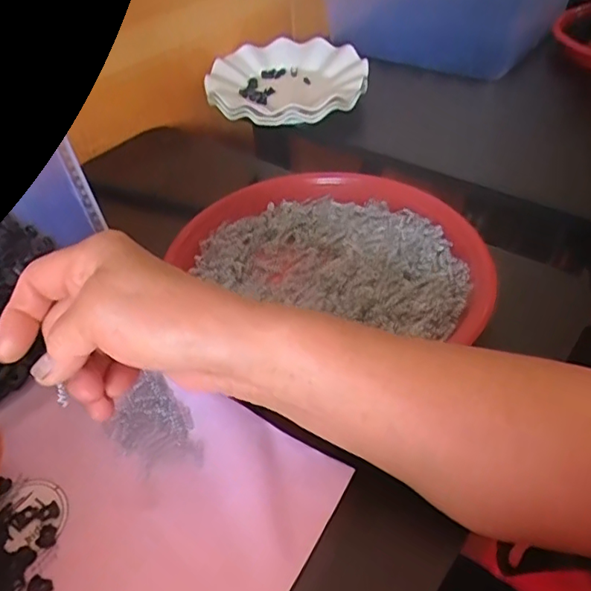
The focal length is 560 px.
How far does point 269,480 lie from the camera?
1.028ft

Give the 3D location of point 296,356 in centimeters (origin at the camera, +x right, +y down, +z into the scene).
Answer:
(0.1, 2.9, 26.5)

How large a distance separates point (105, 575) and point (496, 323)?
38.8 centimetres

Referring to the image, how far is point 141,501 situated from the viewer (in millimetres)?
312

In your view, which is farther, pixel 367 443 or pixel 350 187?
pixel 350 187

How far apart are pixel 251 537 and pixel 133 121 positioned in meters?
0.547

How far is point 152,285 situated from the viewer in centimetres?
26.2

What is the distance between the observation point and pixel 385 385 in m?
0.264

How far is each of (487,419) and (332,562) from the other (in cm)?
10.9

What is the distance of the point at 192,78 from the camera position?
0.655 meters

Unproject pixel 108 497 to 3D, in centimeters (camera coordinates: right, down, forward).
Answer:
(-10.6, 11.4, 31.4)

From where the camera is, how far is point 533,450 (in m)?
0.255

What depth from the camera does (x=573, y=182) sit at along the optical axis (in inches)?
34.20

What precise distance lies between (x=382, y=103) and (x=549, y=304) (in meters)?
0.422

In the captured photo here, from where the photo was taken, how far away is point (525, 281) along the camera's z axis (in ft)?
1.515

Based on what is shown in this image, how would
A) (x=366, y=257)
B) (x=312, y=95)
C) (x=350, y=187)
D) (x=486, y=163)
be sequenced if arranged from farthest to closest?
(x=486, y=163)
(x=312, y=95)
(x=350, y=187)
(x=366, y=257)

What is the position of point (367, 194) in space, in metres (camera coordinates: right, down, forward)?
(0.063, -0.089, 0.490)

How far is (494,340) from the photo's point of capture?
535 millimetres

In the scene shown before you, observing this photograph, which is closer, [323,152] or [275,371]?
[275,371]

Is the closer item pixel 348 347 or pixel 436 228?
pixel 348 347

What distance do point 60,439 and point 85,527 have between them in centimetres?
6.1

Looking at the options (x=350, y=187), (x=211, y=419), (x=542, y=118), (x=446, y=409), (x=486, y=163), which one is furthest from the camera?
(x=486, y=163)

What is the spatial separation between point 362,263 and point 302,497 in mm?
180
